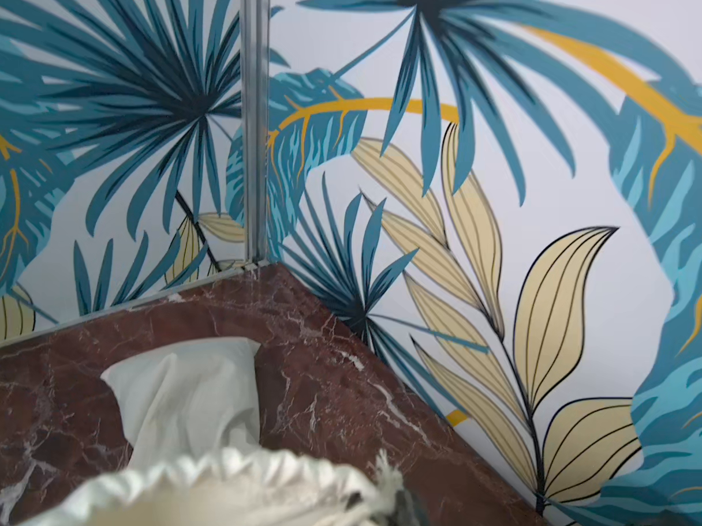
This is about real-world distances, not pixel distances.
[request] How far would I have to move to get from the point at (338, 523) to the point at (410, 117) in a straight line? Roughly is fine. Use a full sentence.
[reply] The estimated distance from the point at (410, 117) to the point at (338, 523) is 0.47 m.
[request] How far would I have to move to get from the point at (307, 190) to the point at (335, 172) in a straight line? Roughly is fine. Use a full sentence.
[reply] The estimated distance from the point at (335, 172) to the point at (307, 190) is 0.08 m.
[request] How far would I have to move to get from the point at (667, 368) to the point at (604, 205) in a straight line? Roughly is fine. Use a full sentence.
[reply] The estimated distance from the point at (604, 205) to the point at (667, 368) is 0.16 m.
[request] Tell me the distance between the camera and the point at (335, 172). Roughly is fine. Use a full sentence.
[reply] The point at (335, 172) appears at a camera distance of 0.62 m.
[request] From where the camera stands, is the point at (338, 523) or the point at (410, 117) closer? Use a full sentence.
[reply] Of the point at (338, 523) and the point at (410, 117), nearest the camera position is the point at (338, 523).
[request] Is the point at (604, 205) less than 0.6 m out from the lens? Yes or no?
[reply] Yes.
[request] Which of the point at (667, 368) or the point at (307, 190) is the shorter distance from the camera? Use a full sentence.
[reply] For the point at (667, 368) versus the point at (307, 190), closer to the camera is the point at (667, 368).
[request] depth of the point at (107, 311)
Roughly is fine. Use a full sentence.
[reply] Measured from the camera, the point at (107, 311) is 0.71 m away.
